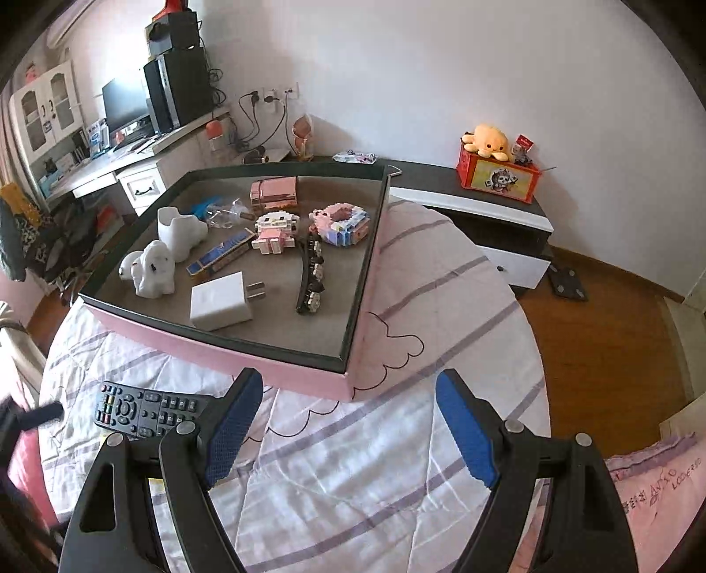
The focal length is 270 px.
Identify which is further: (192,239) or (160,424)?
(192,239)

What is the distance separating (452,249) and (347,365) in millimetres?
181

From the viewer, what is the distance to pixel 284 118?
1023mm

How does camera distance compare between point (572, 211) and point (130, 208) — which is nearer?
point (572, 211)

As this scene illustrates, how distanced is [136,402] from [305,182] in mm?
288

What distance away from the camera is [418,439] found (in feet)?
0.497

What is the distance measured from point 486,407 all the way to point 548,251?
1.162 m

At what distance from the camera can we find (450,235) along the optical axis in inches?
10.74

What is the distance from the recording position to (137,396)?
0.517 ft

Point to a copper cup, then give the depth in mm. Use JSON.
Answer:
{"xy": [274, 194], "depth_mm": 268}

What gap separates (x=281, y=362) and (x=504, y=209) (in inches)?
40.47

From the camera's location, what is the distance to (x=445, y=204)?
0.868m

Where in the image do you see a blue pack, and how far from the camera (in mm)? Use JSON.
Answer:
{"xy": [219, 256], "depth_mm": 242}

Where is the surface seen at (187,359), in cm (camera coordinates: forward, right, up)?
(18.6, -12.7, -4.6)

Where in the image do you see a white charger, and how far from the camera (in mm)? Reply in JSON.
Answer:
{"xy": [219, 301], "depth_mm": 196}

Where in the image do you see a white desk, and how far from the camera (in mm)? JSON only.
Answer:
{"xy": [133, 172], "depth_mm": 732}

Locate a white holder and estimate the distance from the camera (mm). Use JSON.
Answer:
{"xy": [179, 227], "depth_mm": 231}

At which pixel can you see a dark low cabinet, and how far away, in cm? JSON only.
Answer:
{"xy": [477, 194], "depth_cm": 91.7}

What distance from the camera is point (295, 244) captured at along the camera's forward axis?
0.842 feet

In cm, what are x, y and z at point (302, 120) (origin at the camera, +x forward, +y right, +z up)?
(97.8, -19.4, 78.4)

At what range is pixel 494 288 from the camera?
226 mm

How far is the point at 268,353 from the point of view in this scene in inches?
5.48

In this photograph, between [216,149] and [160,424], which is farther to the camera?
[216,149]
